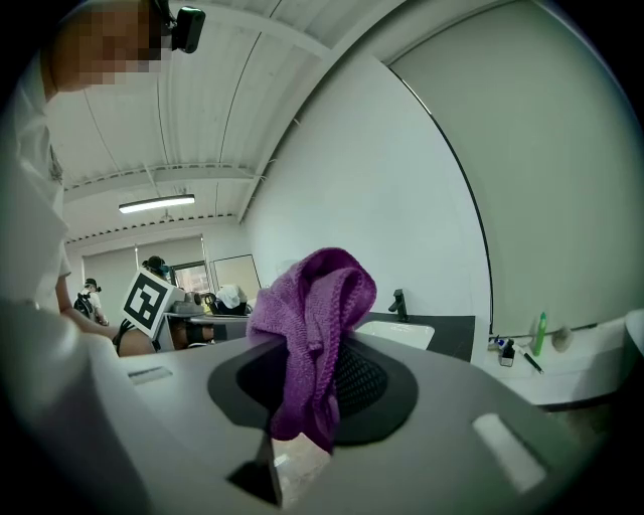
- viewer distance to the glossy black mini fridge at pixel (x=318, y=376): not in this picture
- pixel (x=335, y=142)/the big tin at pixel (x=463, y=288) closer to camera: not found
